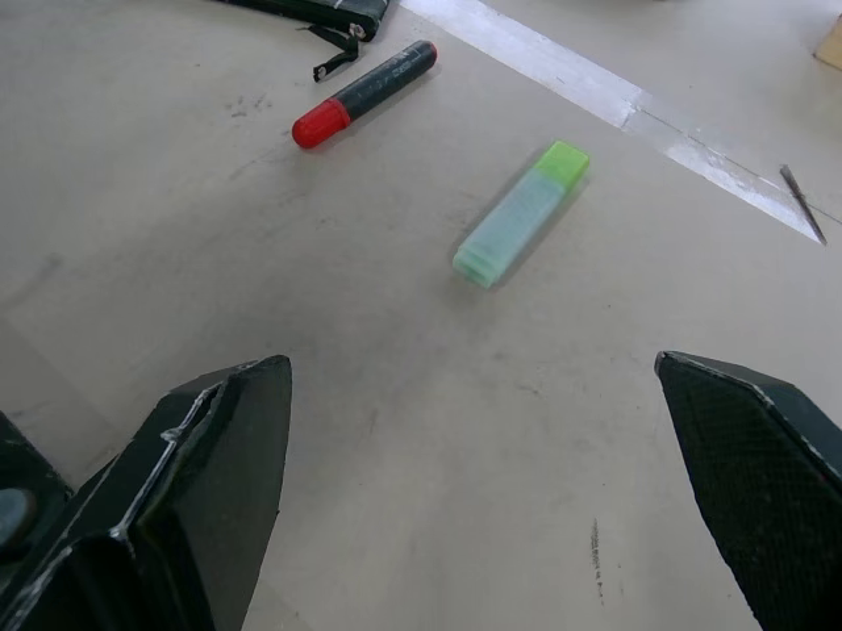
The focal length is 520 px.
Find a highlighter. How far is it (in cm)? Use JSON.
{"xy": [522, 212], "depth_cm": 23.4}
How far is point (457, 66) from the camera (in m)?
0.287
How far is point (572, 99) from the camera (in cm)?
28.8
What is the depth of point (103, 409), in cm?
17.0
